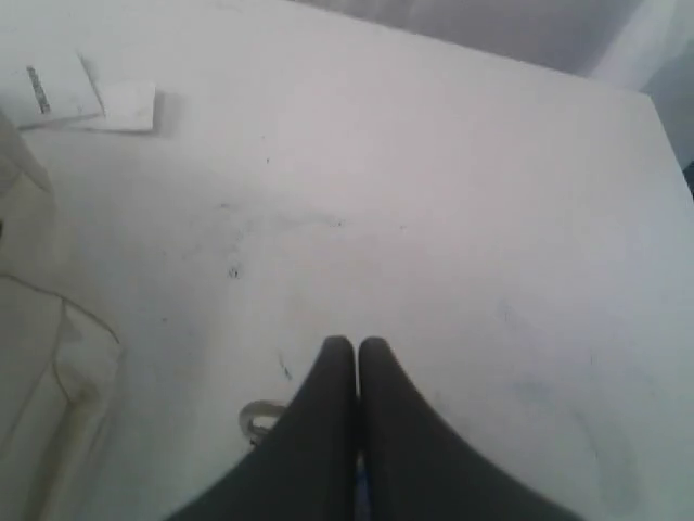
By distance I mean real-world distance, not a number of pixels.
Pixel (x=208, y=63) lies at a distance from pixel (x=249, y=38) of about 0.05 m.
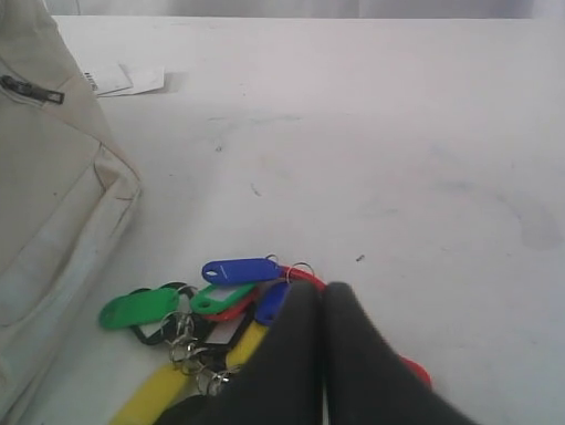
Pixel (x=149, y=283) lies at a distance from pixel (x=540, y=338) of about 0.22 m.
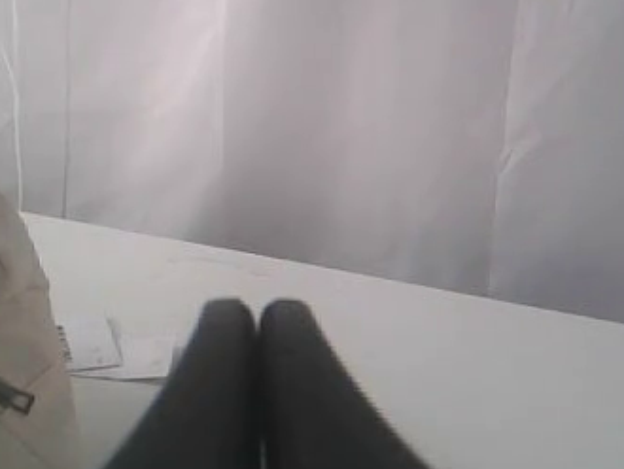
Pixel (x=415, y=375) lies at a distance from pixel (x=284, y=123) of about 0.27 m.
